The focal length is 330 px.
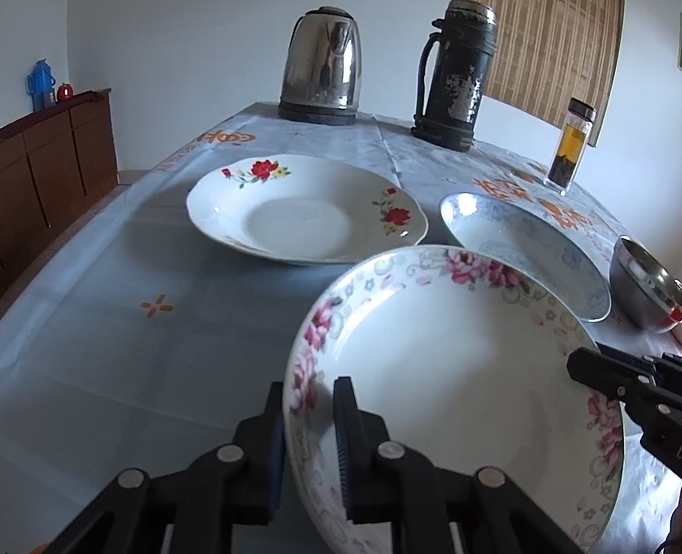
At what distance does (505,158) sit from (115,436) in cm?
86.3

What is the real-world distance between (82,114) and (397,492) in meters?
2.395

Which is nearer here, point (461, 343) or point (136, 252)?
point (461, 343)

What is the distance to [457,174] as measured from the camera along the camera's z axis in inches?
18.33

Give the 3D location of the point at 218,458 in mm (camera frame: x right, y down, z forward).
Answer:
(-30, 45, 67)

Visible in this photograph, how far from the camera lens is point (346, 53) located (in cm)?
52.1

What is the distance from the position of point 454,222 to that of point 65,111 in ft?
7.197

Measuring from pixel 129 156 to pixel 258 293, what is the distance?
8.095 feet

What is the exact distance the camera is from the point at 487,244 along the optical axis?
0.286 m

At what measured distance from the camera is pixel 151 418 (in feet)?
0.386

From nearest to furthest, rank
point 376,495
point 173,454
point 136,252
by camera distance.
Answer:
point 376,495
point 173,454
point 136,252

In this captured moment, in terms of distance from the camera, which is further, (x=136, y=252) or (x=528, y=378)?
(x=136, y=252)

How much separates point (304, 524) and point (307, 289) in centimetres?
13.4

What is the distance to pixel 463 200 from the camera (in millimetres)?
294

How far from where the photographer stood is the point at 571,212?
1.637 feet

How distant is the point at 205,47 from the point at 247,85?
0.385m

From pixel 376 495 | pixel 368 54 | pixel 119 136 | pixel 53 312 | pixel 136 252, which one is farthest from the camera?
pixel 119 136

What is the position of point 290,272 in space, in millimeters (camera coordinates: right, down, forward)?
(-32, -3, 210)

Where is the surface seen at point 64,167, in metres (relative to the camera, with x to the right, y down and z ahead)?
(-1.660, -0.735, 1.392)

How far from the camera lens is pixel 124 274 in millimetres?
184

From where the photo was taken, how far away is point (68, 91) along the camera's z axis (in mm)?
1319

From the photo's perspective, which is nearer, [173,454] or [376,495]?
[376,495]

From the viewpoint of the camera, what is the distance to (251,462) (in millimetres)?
72
